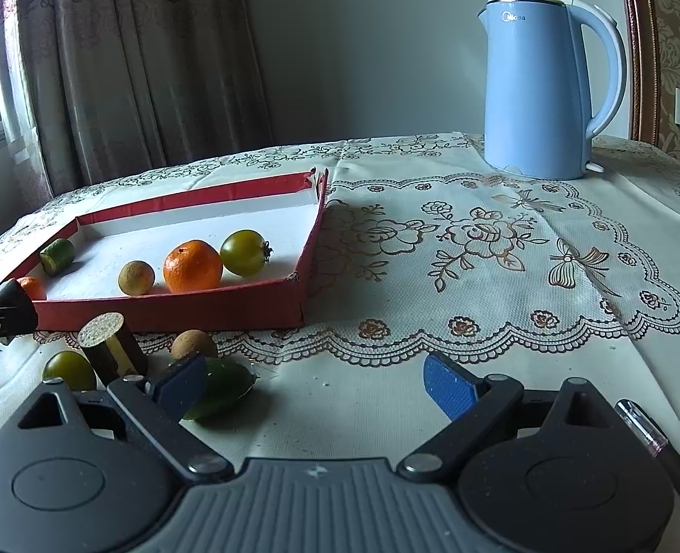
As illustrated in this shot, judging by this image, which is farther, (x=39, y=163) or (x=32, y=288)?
(x=39, y=163)

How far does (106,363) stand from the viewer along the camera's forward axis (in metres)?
0.172

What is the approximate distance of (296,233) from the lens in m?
0.318

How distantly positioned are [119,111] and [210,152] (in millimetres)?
383

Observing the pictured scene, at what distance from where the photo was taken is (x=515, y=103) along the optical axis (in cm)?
37.3

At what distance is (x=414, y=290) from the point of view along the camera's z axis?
0.775 ft

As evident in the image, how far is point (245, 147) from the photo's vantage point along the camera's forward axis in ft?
4.169

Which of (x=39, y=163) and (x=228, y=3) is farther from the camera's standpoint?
(x=228, y=3)

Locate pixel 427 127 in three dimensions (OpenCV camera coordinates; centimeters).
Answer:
(26.6, -44.3, 101.9)

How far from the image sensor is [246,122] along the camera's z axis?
1250mm

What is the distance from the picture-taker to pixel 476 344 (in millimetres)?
190

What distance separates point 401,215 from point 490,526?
12.26 inches

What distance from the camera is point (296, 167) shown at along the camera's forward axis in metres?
0.512

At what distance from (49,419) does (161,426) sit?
3.6cm

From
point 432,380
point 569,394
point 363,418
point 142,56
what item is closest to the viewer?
point 569,394

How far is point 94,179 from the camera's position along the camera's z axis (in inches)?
29.65

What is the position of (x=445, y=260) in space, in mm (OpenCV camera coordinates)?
(78, -11, 262)

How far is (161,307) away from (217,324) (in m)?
0.037

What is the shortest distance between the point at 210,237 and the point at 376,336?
20.6 cm

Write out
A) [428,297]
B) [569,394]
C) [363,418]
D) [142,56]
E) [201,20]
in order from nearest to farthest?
[569,394] → [363,418] → [428,297] → [142,56] → [201,20]

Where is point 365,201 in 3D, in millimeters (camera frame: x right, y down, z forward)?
(26, -77, 371)

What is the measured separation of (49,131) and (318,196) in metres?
0.776
